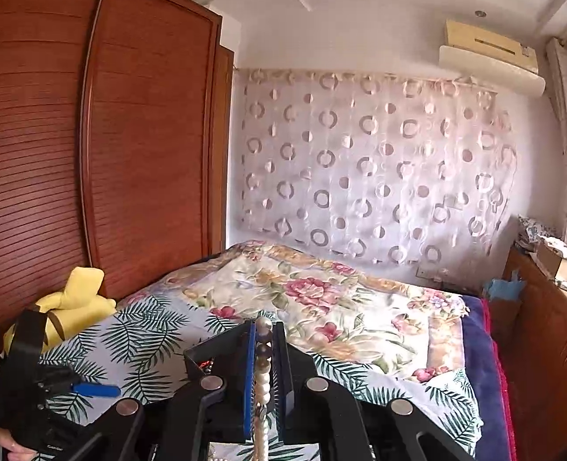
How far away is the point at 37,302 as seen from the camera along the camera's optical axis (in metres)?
0.468

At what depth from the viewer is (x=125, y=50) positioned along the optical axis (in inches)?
30.38

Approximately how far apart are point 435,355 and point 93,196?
137.9 cm

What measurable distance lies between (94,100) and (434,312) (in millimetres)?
1661

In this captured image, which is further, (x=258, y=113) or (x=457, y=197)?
(x=258, y=113)

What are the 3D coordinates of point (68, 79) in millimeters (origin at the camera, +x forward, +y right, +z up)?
(622, -733, 574)

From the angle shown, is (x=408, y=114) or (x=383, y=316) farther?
(x=408, y=114)

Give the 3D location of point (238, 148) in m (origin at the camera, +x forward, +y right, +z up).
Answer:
(2.364, -0.397, 0.753)

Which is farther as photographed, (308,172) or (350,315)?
(308,172)

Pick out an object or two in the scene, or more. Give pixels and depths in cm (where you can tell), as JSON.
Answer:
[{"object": "floral quilt", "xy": [331, 292], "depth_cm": 123.8}, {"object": "yellow plush toy", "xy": [76, 297], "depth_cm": 57.9}, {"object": "cream pearl necklace", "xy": [262, 411]}, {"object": "wooden wardrobe", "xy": [45, 164], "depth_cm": 63.5}]

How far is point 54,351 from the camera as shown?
1.060 feet

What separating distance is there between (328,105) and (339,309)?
158.7cm

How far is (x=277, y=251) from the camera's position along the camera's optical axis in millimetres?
1576

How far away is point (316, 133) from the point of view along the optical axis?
2.064m

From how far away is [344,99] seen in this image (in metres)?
1.905

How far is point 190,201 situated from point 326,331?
0.926m

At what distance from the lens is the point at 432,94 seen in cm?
160.8

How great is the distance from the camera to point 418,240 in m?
1.901
